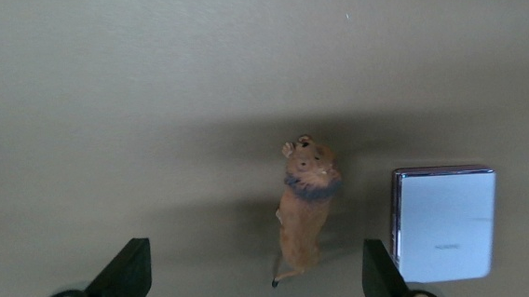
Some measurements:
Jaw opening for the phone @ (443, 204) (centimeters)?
~7.7 centimeters
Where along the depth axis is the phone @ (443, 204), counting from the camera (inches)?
~10.7 inches
